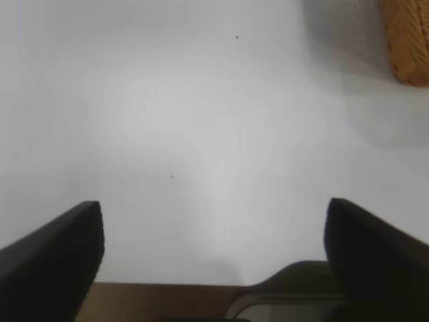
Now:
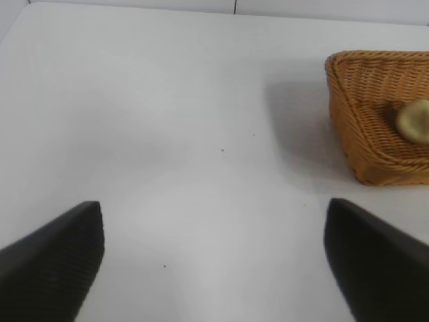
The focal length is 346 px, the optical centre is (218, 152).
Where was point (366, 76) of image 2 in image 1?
out of view
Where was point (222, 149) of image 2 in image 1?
[236, 34]
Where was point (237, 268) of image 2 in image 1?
[247, 178]
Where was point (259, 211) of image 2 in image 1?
[275, 115]
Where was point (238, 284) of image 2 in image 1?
[248, 195]
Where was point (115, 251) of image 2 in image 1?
[116, 156]
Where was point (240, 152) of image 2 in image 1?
[258, 38]
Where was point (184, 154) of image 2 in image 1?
[190, 40]
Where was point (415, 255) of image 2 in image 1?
on the gripper
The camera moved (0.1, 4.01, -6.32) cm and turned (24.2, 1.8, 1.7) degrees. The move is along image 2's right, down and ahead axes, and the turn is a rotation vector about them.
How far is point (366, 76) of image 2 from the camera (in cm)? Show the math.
Match in image 1: out of view, so can't triangulate
Depth by eye ≈ 48.0 cm
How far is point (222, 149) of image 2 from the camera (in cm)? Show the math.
Match in image 1: (236, 34)
Lens distortion: small
With the camera's turn undone = (236, 34) rotated by (-24.2, -1.8, -1.7) degrees = (223, 184)
Disparity in y = 184 − 149 = 35 px
Pixels from centre = 184 − 152 = 32 px
Depth = (focal length × move down − pixels from centre × move ahead) ÷ disparity = (346 × 4.01 − 32 × (-6.32)) ÷ 35 = (1387.46 − (-202.24)) ÷ 35 = 1589.7 ÷ 35 = 45.4 cm
